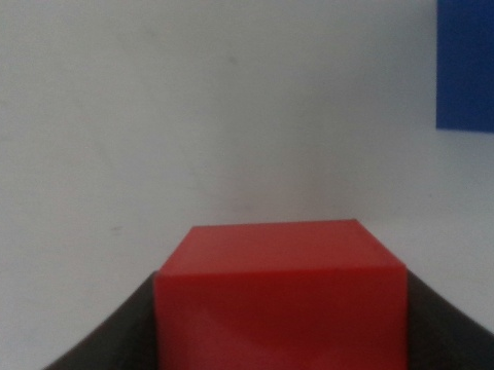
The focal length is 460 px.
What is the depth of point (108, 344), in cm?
8.2
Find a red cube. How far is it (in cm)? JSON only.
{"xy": [282, 293], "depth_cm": 10.4}
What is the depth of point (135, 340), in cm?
8.5
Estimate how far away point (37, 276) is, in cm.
17.6
